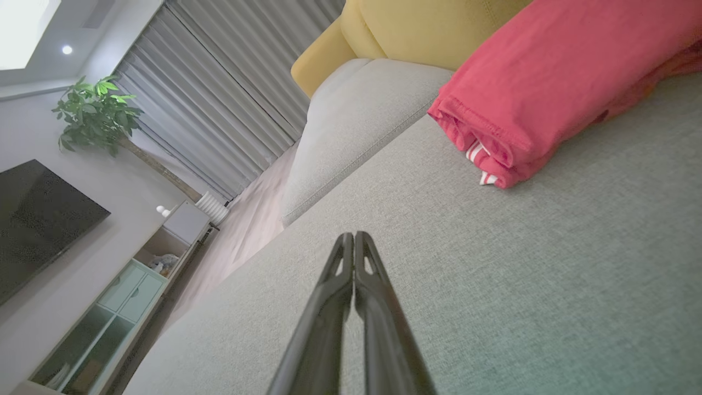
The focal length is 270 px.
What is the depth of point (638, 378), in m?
0.099
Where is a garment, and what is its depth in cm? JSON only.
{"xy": [548, 82], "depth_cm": 17.5}
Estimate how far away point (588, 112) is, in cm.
15.9
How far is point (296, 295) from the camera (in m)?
0.277
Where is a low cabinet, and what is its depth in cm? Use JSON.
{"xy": [120, 291], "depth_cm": 186.2}
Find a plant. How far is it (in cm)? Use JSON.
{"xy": [96, 112], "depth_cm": 251.3}
